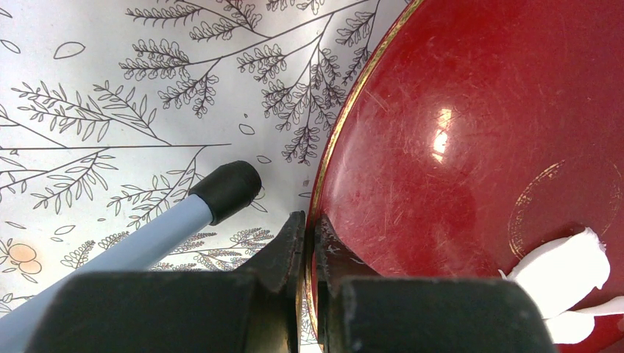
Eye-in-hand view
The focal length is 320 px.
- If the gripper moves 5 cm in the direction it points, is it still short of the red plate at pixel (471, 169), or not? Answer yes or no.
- no
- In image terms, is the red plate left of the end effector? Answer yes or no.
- no
